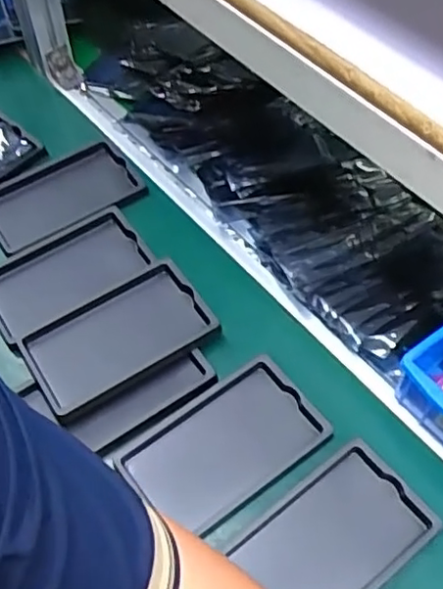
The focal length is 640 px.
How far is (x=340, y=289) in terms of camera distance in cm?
57.4

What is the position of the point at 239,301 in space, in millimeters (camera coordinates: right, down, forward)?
(17, 7, 594)

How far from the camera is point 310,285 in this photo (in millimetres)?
573

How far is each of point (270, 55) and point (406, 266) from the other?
22.8 cm

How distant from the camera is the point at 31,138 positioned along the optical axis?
69.2 centimetres

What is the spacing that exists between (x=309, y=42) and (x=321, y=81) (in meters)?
0.027

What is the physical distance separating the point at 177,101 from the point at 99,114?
102 mm

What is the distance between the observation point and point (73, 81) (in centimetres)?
75.3

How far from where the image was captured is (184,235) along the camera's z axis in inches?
25.42

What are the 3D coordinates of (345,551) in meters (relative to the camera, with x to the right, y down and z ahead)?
(0.092, 0.192, 0.470)

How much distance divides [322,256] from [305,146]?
0.460 feet

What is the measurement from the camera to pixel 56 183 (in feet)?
2.181

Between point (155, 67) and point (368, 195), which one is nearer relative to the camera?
point (368, 195)

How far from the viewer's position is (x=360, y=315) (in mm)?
560

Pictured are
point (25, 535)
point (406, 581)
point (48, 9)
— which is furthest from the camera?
point (48, 9)

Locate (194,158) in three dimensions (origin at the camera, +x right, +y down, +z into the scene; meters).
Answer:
(-0.028, -0.141, 0.671)

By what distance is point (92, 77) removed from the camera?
2.535 feet

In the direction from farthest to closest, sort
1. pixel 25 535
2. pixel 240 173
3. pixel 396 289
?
pixel 240 173
pixel 396 289
pixel 25 535

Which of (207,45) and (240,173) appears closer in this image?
(240,173)

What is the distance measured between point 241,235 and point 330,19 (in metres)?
0.220

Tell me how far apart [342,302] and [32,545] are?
0.387m

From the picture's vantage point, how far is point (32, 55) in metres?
0.766

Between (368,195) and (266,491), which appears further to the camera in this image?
(368,195)
